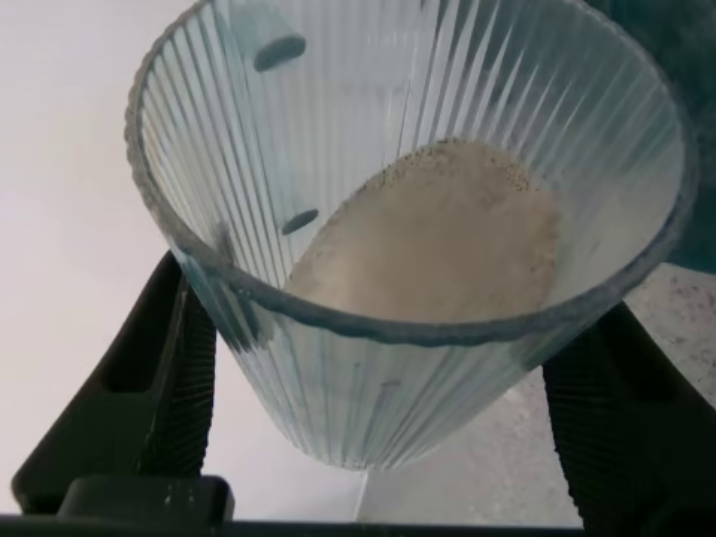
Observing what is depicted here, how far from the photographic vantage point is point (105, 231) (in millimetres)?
367

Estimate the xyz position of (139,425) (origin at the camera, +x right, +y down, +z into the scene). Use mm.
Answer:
(-33, 24, 70)

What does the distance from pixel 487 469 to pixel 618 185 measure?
0.443 m

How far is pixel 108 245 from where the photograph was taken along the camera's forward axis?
0.374 meters

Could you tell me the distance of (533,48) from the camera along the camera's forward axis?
10.9 centimetres

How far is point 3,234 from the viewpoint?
331 mm

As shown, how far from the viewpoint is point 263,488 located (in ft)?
2.346

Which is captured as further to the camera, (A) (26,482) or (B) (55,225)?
(B) (55,225)

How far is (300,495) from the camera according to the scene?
0.817 m

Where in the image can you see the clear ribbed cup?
[400,373]

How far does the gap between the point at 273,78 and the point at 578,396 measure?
95 millimetres

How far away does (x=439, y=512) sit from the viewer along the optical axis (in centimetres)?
63.8

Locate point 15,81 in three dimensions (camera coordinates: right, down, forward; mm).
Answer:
(-212, -116, 283)

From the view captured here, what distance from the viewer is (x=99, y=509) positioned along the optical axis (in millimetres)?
57

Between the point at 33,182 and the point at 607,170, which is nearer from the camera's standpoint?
the point at 607,170

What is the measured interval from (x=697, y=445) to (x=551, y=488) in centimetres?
36.4

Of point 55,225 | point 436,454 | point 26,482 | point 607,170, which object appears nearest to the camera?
point 26,482

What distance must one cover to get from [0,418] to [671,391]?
527 millimetres
